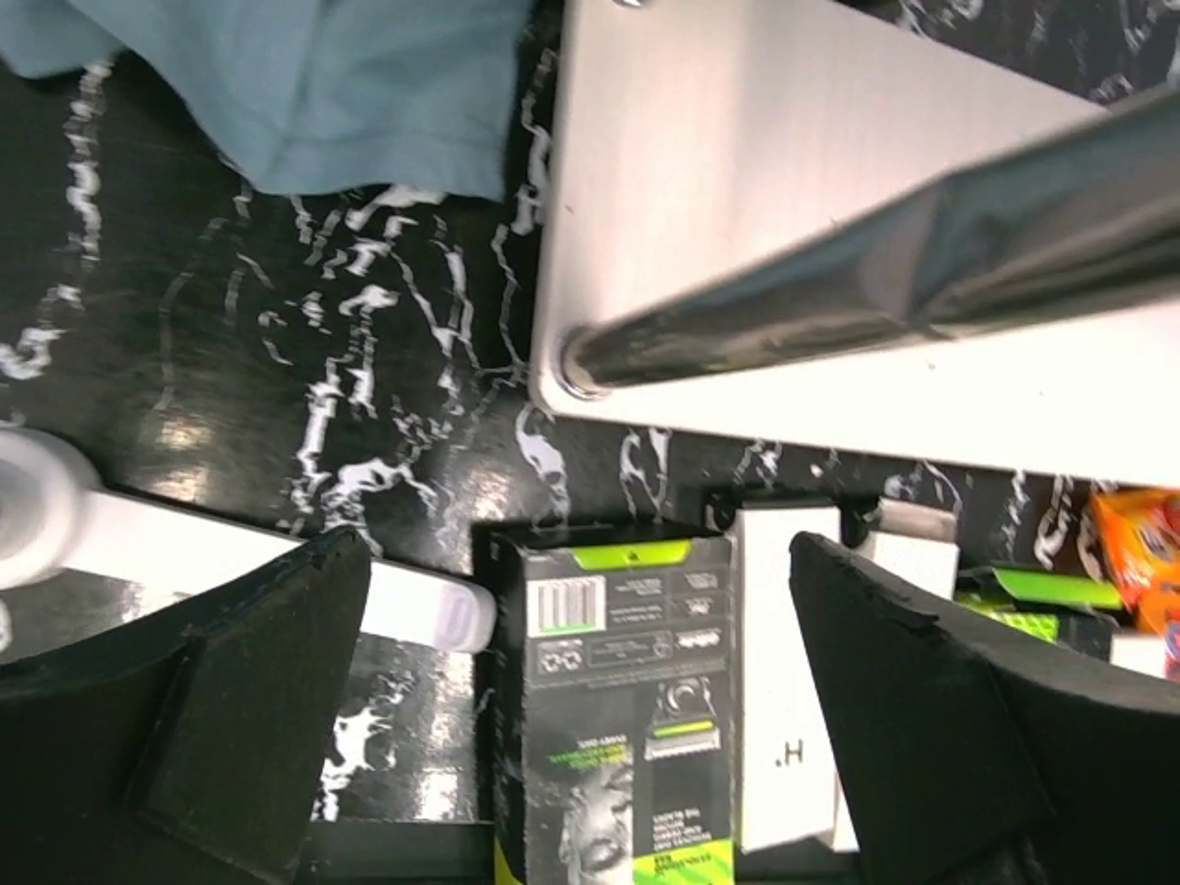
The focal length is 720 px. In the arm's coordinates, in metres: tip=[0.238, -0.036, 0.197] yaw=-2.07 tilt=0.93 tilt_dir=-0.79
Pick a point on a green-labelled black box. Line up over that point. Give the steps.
Green-labelled black box: pixel (613, 649)
Spot straight below the gripper: (439, 493)
Offset right in the image ≈ 0.064 m
Offset up in the image ≈ -0.062 m
Image right, in the arm's axes = (cos(yaw), sin(yaw)) = (cos(-2.07), sin(-2.07)) = (-0.479, -0.878)
Image up, in the arm's axes = (-sin(yaw), cos(yaw)) = (0.878, -0.479)
Move = offset right × image right + offset up × image up = 0.064 × (-0.479, -0.878) + (-0.062) × (0.878, -0.479) = (-0.085, -0.026) m
Target = tip + move = (0.238, -0.036) + (-0.085, -0.026) = (0.153, -0.062) m
Length of the move = √((-0.085)² + (-0.026)²) = 0.089 m
Lined up before the move (within 0.02 m)? 0.089 ≥ 0.02, so no
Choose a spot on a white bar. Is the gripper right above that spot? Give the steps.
White bar: pixel (153, 544)
Spot straight below the gripper: (439, 493)
Offset right in the image ≈ -0.110 m
Offset up in the image ≈ -0.018 m
Image right, in the arm's axes = (cos(yaw), sin(yaw)) = (cos(-2.07), sin(-2.07)) = (-0.479, -0.878)
Image up, in the arm's axes = (-sin(yaw), cos(yaw)) = (0.878, -0.479)
Move = offset right × image right + offset up × image up = -0.110 × (-0.479, -0.878) + (-0.018) × (0.878, -0.479) = (0.037, 0.105) m
Target = tip + move = (0.238, -0.036) + (0.037, 0.105) = (0.275, 0.069) m
Length of the move = √(0.037² + 0.105²) = 0.111 m
Lined up (within 0.02 m)? 0.111 ≥ 0.02, so no
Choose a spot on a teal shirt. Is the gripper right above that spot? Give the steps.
Teal shirt: pixel (325, 96)
Spot straight below the gripper: (439, 493)
Offset right in the image ≈ -0.052 m
Offset up in the image ≈ 0.163 m
Image right, in the arm's axes = (cos(yaw), sin(yaw)) = (cos(-2.07), sin(-2.07)) = (-0.479, -0.878)
Image up, in the arm's axes = (-sin(yaw), cos(yaw)) = (0.878, -0.479)
Move = offset right × image right + offset up × image up = -0.052 × (-0.479, -0.878) + 0.163 × (0.878, -0.479) = (0.168, -0.032) m
Target = tip + move = (0.238, -0.036) + (0.168, -0.032) = (0.406, -0.068) m
Length of the move = √(0.168² + (-0.032)²) = 0.171 m
Lined up (within 0.02 m)? 0.171 ≥ 0.02, so no
